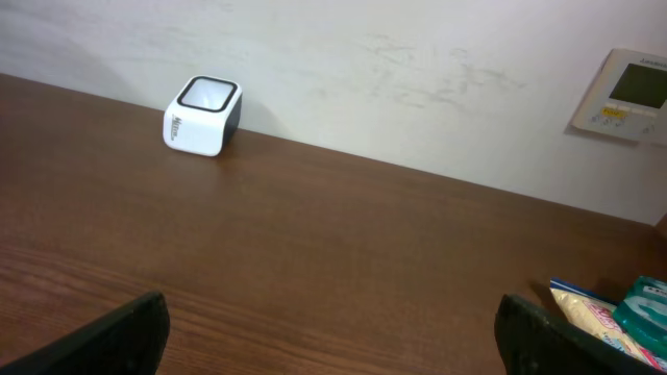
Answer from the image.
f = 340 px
The camera is separated from point (627,226) by 601 mm.
Of point (32,243) and point (557,223), the one farther from the camera is point (557,223).
The distance from the camera to point (129,101) minus the distance to point (57,149) comes out to 192 mm.
By my estimate, point (97,34) is 592 mm from the camera.
Straight-line distance, point (97,34) to point (32,243): 450 mm.
From the lens, point (369,94) is about 583 mm away.
Between point (627,226) and point (129,101), the distance is 949 mm.
